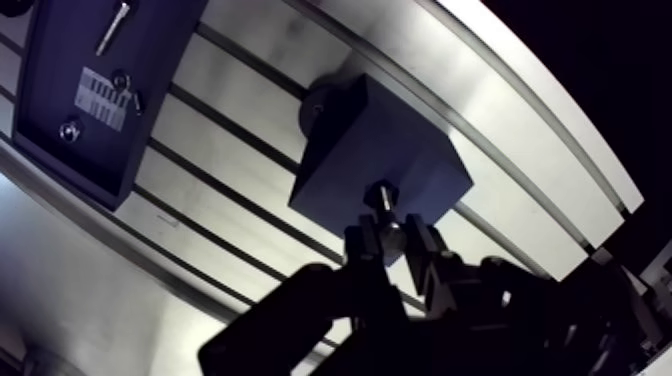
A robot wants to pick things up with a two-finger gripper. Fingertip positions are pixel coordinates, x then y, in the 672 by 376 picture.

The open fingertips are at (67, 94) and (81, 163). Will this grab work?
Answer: No

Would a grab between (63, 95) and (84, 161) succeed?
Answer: No

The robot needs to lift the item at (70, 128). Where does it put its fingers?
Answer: [[48, 121], [101, 138]]

